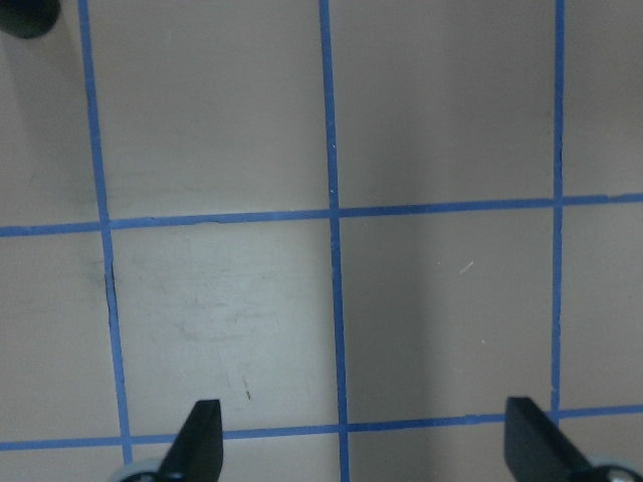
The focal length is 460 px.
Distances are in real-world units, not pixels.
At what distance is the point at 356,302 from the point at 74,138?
34.0 centimetres

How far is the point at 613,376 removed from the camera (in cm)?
52.5

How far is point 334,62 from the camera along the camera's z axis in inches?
18.80

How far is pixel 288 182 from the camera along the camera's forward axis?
490mm

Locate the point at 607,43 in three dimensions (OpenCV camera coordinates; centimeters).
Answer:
(29.5, -20.6, 48.4)

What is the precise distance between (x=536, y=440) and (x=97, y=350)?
0.490 meters

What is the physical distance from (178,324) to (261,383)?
0.365 ft

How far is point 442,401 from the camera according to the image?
52.2 centimetres

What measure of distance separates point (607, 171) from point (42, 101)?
0.596 m

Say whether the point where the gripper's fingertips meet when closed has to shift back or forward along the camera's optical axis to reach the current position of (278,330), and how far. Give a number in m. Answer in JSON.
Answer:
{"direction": "forward", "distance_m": 0.347}

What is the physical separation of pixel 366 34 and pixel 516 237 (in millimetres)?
267

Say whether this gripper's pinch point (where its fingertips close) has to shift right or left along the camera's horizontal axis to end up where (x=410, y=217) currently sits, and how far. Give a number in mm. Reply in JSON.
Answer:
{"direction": "right", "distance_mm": 79}

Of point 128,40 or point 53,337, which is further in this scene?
point 53,337

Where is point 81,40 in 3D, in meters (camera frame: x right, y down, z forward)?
(-0.246, -0.202, 0.467)

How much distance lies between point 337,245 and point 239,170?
0.130 m

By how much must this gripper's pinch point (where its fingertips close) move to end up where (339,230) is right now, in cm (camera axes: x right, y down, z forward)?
(0.2, -6.9, 33.7)

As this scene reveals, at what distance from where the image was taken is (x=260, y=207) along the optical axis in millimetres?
492

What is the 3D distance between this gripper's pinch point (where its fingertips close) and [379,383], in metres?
0.374

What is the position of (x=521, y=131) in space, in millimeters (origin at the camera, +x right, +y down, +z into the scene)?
(207, -116, 492)

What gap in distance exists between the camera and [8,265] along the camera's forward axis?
490mm

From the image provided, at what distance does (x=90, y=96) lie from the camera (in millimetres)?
474

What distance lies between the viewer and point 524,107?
48.9 cm

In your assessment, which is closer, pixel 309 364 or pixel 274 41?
pixel 274 41

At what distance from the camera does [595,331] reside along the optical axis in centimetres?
51.9
